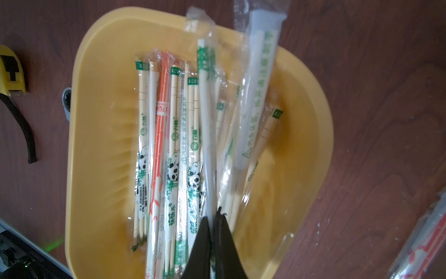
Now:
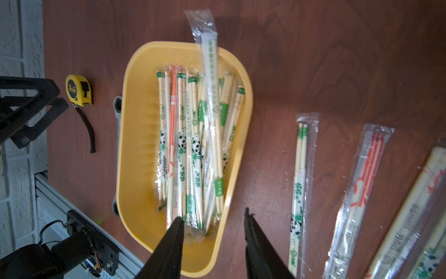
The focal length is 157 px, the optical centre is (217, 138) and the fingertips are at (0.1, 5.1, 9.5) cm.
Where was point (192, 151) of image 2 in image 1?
[188, 185]
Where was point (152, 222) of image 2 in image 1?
[124, 269]
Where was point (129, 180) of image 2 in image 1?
[87, 218]
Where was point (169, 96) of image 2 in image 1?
[156, 102]
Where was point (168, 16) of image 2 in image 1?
out of view
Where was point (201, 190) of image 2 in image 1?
[198, 237]
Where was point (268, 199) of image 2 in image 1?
[288, 252]
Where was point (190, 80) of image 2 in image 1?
[192, 81]
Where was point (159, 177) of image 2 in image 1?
[136, 212]
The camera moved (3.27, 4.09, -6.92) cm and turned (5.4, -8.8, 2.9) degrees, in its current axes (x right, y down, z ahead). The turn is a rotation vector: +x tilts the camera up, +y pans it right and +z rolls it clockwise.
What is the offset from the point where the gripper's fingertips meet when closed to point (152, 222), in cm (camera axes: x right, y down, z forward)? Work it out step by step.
Match in image 1: (124, 269)
Lens distortion: small
Without the rotation = (124, 269) rotated by (-5.4, 8.8, -2.9) degrees = (155, 289)
Shift in y = 289 - 222 = 67 px
Pixels from centre = 289 - 138 = 151 px
Depth = (focal length * move down - pixels from centre * move ahead) / shift = (157 * 4.09 - 151 * (-6.92)) / 67 = (642.13 - (-1044.92)) / 67 = 1687.05 / 67 = 25.2 cm
Right of the camera ≈ -10.3 cm
Down from the camera ≈ 12.7 cm
Offset = (right, down, depth) - fingertips = (-10.3, 12.7, 25.2) - (0.1, 5.1, 9.5) = (-10.4, 7.6, 15.7) cm
Between the fingers? no
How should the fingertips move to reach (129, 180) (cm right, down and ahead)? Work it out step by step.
Match in image 1: (87, 218)
Lens distortion: small
Without the rotation = (87, 218) rotated by (-5.4, 8.8, -2.9) degrees = (122, 234)
Shift in y = 234 - 180 = 54 px
Pixels from centre = 234 - 138 = 96 px
Depth = (focal length * move down - pixels from centre * move ahead) / shift = (157 * 4.09 - 96 * (-6.92)) / 54 = (642.13 - (-664.32)) / 54 = 1306.45 / 54 = 24.2 cm
Right of the camera ≈ -13.5 cm
Down from the camera ≈ 6.2 cm
Offset = (right, down, depth) - fingertips = (-13.5, 6.2, 24.2) - (0.1, 5.1, 9.5) = (-13.6, 1.1, 14.7) cm
Between the fingers? no
